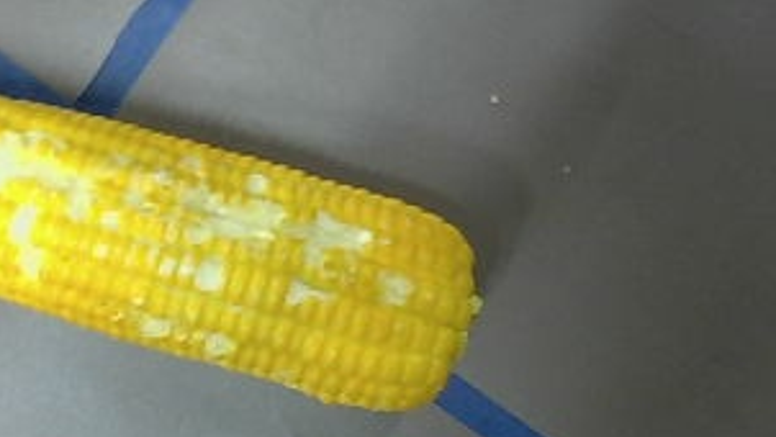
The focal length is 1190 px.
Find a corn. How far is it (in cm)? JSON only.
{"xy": [168, 242], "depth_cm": 26.4}
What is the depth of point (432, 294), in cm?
26.9
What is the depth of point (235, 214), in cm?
26.9
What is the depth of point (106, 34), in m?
0.30
